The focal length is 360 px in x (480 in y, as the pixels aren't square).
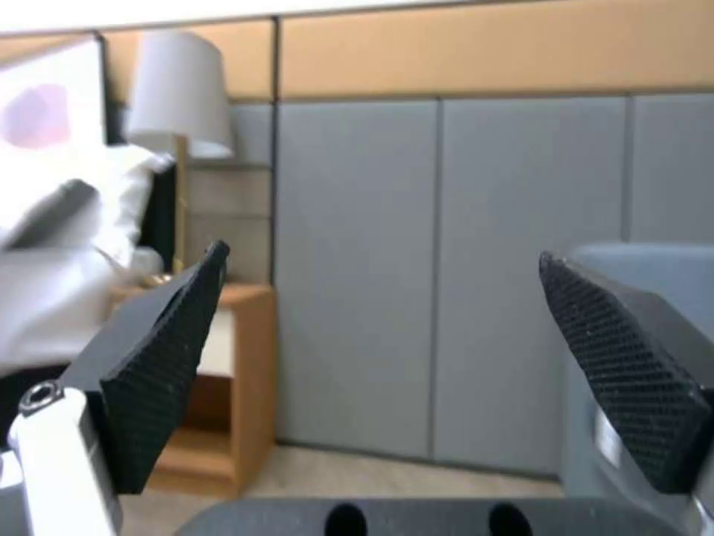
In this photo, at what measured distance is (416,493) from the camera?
1031 mm

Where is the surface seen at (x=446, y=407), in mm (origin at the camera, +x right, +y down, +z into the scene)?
(286, 333, 1164)

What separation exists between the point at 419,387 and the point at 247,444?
1.771 feet

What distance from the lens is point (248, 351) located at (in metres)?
1.026

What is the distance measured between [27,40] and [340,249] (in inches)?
50.21

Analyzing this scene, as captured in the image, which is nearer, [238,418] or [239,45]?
[238,418]

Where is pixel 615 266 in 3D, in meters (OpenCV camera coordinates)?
(0.649, -0.005, 0.905)

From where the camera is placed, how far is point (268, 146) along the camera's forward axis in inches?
48.15

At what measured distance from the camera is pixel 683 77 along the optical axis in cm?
100.7

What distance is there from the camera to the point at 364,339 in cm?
119.8

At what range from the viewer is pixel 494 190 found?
1.103 m

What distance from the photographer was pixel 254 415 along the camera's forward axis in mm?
1085

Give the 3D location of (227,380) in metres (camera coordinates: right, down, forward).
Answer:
(-0.448, 0.288, 1.253)

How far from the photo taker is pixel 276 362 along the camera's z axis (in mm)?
1252

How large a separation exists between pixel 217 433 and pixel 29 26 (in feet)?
4.333

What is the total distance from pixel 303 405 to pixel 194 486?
378mm

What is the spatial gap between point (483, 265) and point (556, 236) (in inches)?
8.63

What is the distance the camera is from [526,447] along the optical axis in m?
1.127

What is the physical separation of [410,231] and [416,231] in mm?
19
